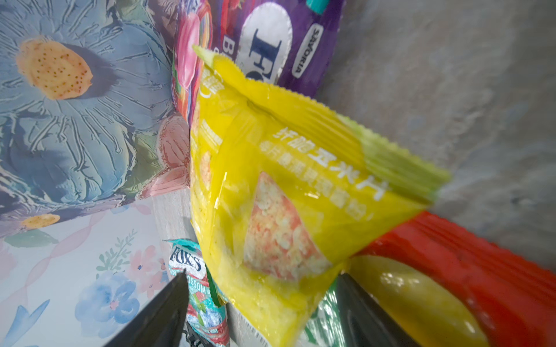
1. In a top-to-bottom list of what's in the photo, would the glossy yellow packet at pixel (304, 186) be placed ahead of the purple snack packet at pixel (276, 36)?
no
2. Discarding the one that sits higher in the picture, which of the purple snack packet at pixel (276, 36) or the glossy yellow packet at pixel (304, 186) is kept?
the glossy yellow packet
